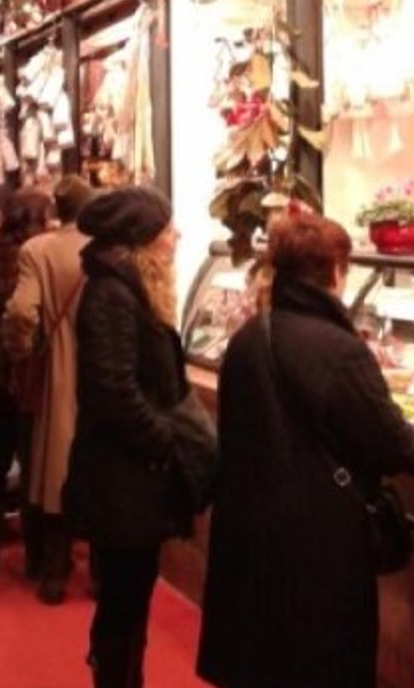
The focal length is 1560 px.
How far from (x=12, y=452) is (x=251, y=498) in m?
3.00

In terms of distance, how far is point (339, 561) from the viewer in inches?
156

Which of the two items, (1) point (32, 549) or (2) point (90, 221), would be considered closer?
(2) point (90, 221)

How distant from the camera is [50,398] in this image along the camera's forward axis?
19.9 feet

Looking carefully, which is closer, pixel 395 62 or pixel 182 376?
pixel 182 376

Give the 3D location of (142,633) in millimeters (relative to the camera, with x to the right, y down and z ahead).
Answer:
(-187, 826, 4558)

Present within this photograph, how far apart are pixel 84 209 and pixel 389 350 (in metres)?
1.39

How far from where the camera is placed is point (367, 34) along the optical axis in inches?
229

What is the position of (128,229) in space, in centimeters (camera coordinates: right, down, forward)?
(-22, -32, 438)

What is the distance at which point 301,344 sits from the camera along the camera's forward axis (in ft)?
12.8

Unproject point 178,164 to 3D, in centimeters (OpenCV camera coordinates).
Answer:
(-14, -86, 745)

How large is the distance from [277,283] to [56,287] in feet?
7.09

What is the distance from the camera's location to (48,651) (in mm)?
5754

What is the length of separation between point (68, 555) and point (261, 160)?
1860mm

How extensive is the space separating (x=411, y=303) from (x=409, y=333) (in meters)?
0.12

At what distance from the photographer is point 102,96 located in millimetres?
8622

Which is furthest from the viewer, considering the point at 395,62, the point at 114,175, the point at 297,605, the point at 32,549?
the point at 114,175

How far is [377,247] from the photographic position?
5344 millimetres

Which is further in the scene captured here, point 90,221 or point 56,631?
point 56,631

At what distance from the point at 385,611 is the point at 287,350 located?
1.18 m

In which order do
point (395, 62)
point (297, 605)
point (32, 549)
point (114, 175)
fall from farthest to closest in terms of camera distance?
point (114, 175) → point (32, 549) → point (395, 62) → point (297, 605)

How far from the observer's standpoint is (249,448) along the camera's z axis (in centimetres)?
403

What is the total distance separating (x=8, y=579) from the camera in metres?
6.81
